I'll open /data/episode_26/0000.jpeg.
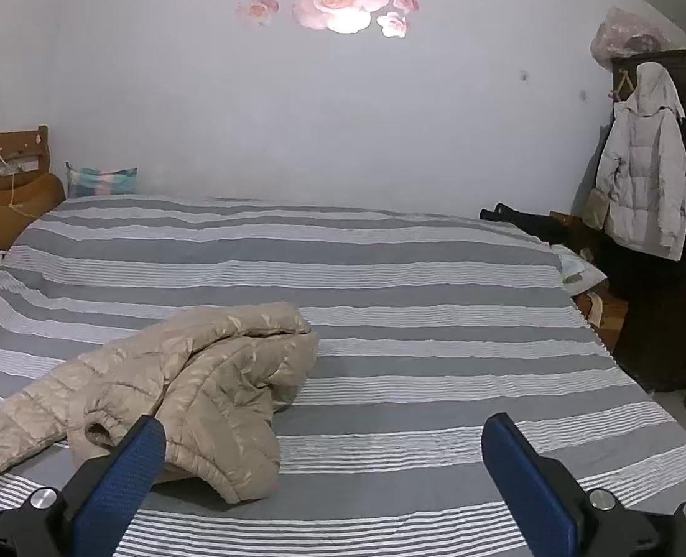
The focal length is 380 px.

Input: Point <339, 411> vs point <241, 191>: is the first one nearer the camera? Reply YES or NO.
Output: YES
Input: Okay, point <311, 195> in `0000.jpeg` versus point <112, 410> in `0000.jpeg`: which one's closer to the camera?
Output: point <112, 410> in `0000.jpeg`
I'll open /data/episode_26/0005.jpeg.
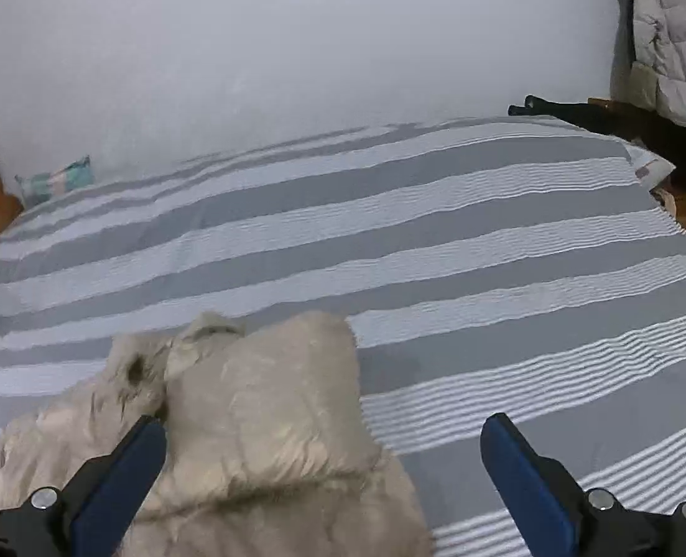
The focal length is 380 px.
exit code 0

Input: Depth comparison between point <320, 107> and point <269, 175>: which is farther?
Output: point <320, 107>
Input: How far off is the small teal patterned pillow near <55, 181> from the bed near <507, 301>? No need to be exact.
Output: 1.7m
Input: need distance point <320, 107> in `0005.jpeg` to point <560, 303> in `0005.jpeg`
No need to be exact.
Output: 1.1m
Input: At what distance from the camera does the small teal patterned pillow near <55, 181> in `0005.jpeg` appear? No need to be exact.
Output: 1.3m
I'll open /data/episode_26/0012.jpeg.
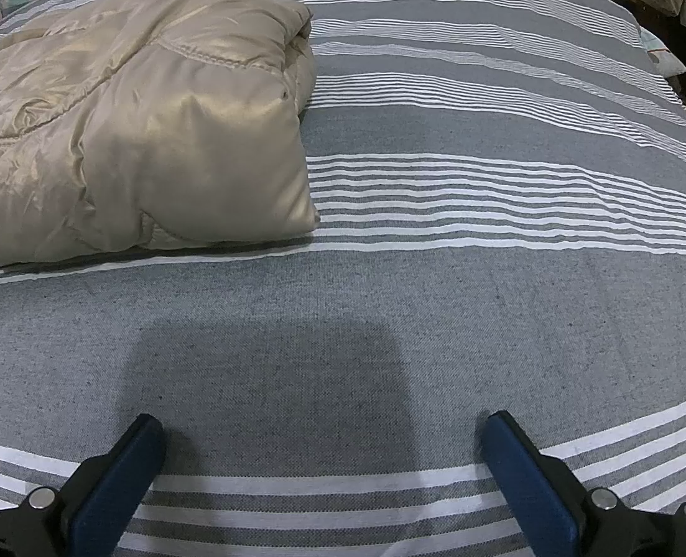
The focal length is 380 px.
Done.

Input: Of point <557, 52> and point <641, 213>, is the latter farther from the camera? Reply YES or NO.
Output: NO
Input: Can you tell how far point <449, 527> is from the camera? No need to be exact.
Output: 0.1m
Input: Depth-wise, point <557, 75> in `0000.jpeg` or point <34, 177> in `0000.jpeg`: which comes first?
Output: point <34, 177> in `0000.jpeg`
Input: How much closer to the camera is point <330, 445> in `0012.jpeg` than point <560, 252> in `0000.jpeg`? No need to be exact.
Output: 1.5m
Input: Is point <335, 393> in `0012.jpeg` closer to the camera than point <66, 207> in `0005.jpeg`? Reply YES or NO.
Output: YES
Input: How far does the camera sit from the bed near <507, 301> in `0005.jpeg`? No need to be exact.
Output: 0.5m
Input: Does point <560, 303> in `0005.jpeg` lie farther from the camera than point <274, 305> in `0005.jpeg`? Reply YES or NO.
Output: NO
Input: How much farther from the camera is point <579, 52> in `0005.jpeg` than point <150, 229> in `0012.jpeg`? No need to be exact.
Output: 1.1m
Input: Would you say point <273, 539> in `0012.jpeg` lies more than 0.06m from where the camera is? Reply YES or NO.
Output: YES
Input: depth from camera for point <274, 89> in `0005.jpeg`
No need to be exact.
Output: 1.3m
